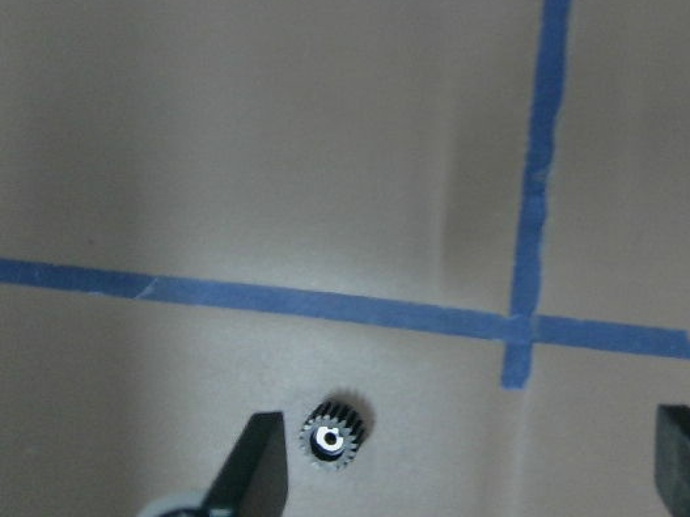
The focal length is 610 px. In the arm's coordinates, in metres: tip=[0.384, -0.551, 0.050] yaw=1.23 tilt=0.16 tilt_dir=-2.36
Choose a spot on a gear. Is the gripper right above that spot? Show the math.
Gear: pixel (333, 428)
Going straight down, the gripper lands at: (478, 359)
Gap right in the image: about -0.053 m
Gap up in the image: about -0.025 m
Image right, in the arm's axes = (cos(yaw), sin(yaw)) = (cos(1.23), sin(1.23)) = (0.334, 0.942)
Image up, in the arm's axes = (-sin(yaw), cos(yaw)) = (-0.942, 0.334)
Move = gap right * image right + gap up * image up = -0.053 * (0.334, 0.942) + (-0.025) * (-0.942, 0.334) = (0.006, -0.058) m
Goal = tip + move = (0.384, -0.551) + (0.006, -0.058) = (0.390, -0.609) m
Distance to move = sqrt(0.006^2 + (-0.058)^2) = 0.058 m
Lined up (within 0.02 m)? 0.058 >= 0.02, so no
